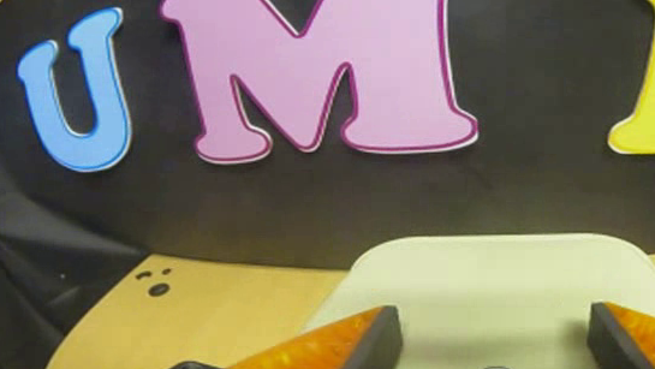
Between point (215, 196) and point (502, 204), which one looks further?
point (215, 196)

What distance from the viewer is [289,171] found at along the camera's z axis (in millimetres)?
499

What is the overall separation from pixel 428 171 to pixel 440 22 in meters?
0.20

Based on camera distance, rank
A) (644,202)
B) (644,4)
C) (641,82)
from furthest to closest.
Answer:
(644,202), (641,82), (644,4)

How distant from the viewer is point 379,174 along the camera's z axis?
0.46 metres

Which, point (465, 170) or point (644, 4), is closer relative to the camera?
point (644, 4)

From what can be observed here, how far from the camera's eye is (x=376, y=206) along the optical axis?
0.49 m

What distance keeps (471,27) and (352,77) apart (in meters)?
0.14

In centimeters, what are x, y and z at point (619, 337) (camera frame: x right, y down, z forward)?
(9.1, 6.1, 8.2)

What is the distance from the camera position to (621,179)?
341 millimetres

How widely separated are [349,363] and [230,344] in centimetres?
53.6

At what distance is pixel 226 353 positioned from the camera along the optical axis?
1.710 feet

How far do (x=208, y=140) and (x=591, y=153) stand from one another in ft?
1.69

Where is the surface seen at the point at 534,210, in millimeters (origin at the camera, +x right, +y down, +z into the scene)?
(265, 39, 415)

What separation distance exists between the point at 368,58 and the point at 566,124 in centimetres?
23.5

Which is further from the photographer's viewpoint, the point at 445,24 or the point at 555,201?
the point at 555,201

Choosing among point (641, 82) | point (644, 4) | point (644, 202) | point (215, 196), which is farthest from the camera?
point (215, 196)

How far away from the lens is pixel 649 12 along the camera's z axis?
0.708 ft

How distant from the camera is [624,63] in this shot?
0.860 feet

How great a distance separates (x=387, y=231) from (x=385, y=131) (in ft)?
0.60

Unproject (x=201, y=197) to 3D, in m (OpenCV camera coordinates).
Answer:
(-0.233, 0.023, 0.602)

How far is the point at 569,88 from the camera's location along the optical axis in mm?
306

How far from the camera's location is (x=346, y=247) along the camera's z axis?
570 millimetres
